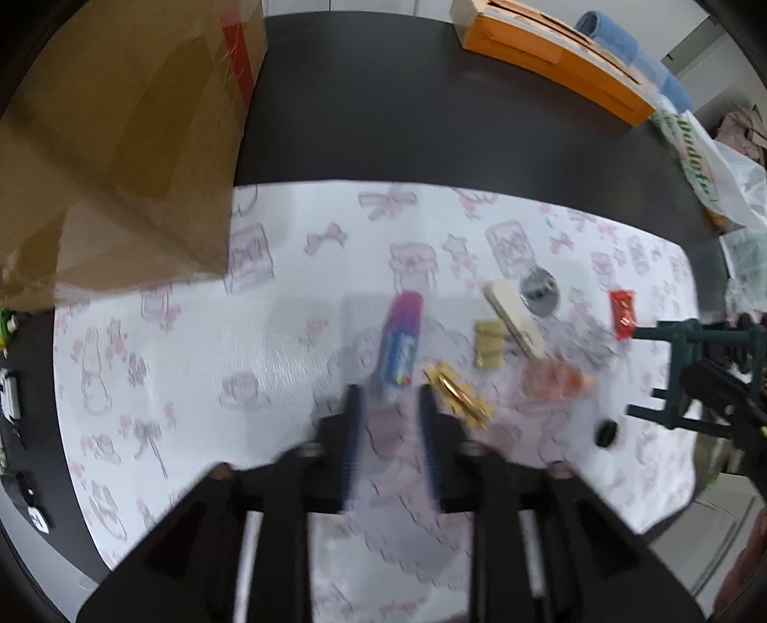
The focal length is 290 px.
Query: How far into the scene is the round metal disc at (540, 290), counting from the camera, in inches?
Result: About 7.9 inches
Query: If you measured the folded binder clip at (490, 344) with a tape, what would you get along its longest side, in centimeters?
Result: About 3.3 centimeters
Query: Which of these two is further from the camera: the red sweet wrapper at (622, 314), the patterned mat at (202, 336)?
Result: The red sweet wrapper
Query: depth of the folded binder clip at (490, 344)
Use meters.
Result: About 0.189 meters
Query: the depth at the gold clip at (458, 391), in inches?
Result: About 7.2 inches
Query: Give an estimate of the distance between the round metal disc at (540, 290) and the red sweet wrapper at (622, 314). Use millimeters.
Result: About 102 millimeters
